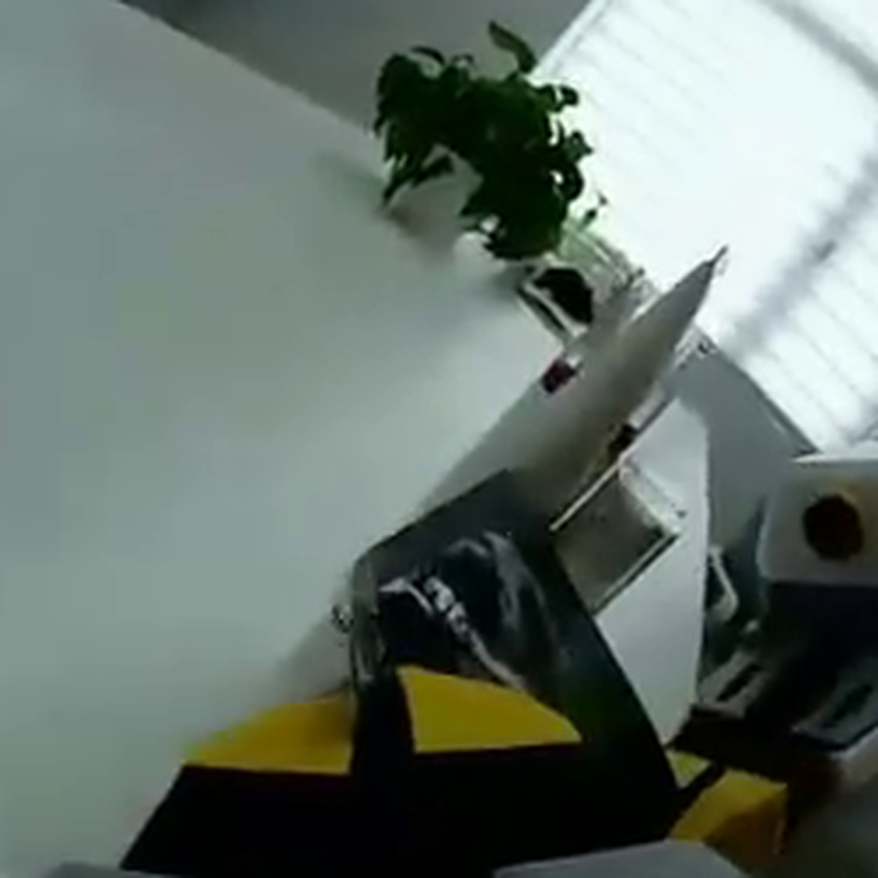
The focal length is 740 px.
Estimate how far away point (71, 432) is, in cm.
25.3
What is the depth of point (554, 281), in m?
1.608
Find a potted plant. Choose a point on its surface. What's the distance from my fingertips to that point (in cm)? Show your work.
Where the fingertips would meet: at (341, 622), depth ≈ 12.4 cm
Potted plant: at (466, 127), depth ≈ 102.6 cm
Forward = object depth − fingertip depth = 102.6 − 12.4 = 90.2 cm
Right of the fingertips ≈ 16.2 cm
Down from the fingertips ≈ -35.1 cm
Straight-line distance = √(forward² + right² + down²) = √(90.2² + 16.2² + (-35.1)²) = 98.1 cm
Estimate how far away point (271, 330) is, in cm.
45.0
